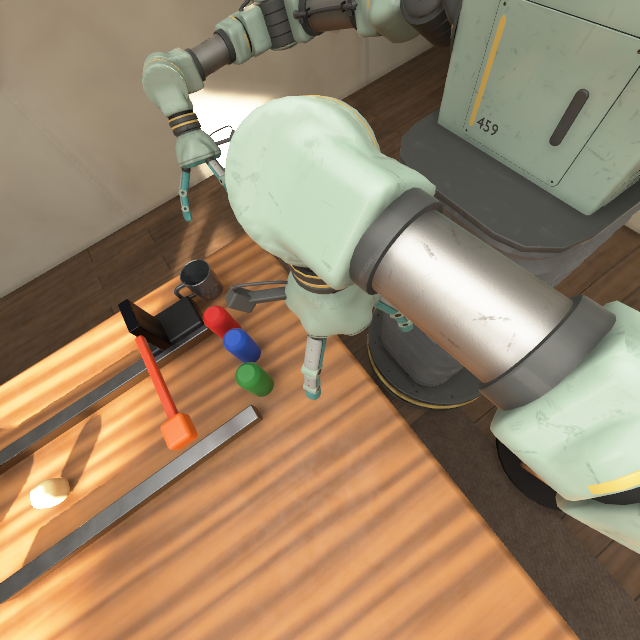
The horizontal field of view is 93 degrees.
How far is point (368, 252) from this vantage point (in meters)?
0.136

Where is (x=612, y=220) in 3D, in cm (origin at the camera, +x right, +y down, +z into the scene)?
(37.1, -12.6, 38.6)

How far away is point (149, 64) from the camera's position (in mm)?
555

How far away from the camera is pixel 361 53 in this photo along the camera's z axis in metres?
2.184

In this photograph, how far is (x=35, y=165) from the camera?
1.612 m

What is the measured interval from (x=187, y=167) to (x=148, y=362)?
42.0 cm

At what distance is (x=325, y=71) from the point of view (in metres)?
2.130

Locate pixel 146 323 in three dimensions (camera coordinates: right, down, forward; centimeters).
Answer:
(-37.9, 0.8, 66.6)

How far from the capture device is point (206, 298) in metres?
0.808

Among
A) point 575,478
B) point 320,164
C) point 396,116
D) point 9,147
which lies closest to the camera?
point 575,478

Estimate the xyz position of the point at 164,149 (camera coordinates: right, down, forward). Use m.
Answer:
(-0.973, -1.067, 1.907)

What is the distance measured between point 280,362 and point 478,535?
506 millimetres

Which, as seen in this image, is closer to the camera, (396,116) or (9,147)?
(9,147)

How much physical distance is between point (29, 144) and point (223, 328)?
1.755 meters

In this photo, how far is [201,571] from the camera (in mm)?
578

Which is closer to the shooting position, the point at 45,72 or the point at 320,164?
the point at 320,164

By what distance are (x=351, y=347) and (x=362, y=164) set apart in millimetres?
1420

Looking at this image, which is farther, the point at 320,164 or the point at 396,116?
the point at 396,116

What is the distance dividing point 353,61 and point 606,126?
2495 mm

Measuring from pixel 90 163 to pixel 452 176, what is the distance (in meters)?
2.098

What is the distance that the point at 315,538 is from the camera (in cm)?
57.5

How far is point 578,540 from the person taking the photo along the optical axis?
1.105 m

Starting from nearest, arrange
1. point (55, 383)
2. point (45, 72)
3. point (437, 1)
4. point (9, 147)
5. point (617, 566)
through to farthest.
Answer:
point (437, 1) < point (55, 383) < point (617, 566) < point (45, 72) < point (9, 147)
